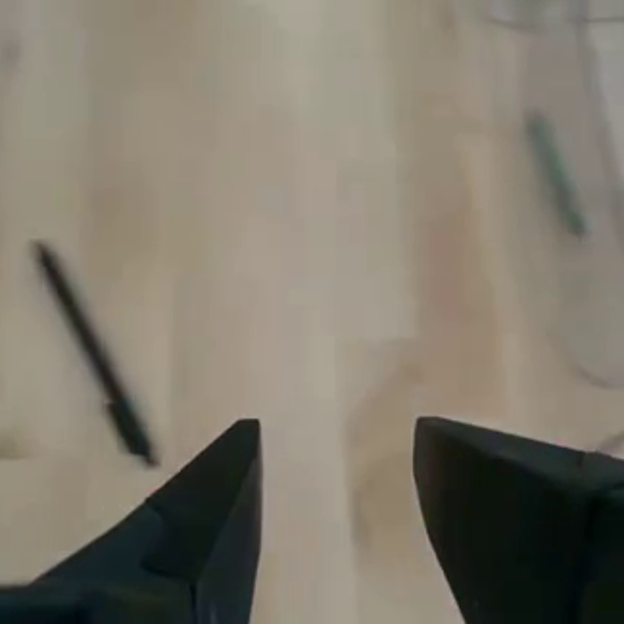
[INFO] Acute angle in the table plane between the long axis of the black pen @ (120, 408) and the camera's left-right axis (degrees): 60
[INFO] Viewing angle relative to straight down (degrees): 19
